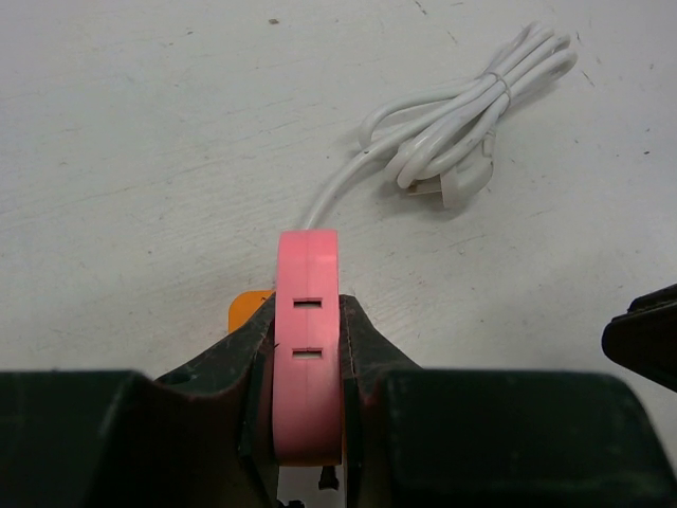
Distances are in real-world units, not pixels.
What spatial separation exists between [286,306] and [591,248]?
215 millimetres

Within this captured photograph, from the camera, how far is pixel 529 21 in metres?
0.321

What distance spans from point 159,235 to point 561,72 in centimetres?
28.0

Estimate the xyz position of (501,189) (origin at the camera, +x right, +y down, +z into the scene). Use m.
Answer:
(0.104, -0.041, 0.251)

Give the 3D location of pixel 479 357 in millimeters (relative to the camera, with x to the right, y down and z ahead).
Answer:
(75, 50, 207)

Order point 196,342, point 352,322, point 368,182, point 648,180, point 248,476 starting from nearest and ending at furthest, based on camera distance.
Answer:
1. point 248,476
2. point 352,322
3. point 196,342
4. point 368,182
5. point 648,180

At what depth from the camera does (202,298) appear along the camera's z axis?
0.653 ft

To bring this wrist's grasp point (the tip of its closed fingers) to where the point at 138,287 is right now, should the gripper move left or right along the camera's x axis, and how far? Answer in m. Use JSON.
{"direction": "left", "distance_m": 0.086}

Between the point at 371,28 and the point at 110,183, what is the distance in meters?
0.205

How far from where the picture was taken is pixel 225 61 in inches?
10.24

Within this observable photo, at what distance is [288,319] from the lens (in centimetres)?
10.5

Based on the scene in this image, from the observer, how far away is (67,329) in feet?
0.606

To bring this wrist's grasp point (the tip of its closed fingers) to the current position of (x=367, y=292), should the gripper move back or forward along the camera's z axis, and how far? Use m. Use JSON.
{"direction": "forward", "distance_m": 0.063}

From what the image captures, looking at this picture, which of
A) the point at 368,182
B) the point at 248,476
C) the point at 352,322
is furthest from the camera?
the point at 368,182

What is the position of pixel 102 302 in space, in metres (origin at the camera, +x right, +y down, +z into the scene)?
(-0.106, 0.021, 0.192)

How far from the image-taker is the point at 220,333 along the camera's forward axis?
0.636ft

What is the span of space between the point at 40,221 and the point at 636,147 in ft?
1.202

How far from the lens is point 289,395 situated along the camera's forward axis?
0.291ft

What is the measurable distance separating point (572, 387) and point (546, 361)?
204 millimetres

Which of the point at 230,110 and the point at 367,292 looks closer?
the point at 367,292

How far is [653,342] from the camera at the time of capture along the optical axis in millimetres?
122

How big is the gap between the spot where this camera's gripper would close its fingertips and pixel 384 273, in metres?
0.077

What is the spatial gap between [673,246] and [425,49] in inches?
8.03

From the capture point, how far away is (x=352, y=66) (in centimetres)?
27.4

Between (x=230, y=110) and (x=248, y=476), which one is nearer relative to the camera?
(x=248, y=476)

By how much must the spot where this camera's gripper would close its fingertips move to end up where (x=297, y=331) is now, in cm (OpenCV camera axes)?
(-0.3, 0.2, -4.6)
